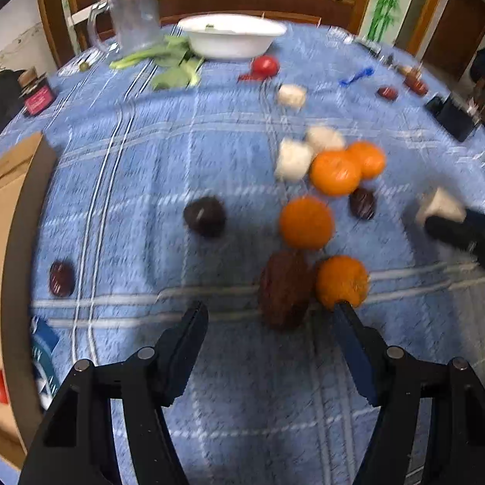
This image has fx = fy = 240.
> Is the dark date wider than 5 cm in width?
nope
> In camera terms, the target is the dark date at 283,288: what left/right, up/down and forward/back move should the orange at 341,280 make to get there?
left: 3.0 cm, down: 0.3 cm and back: 0.2 cm
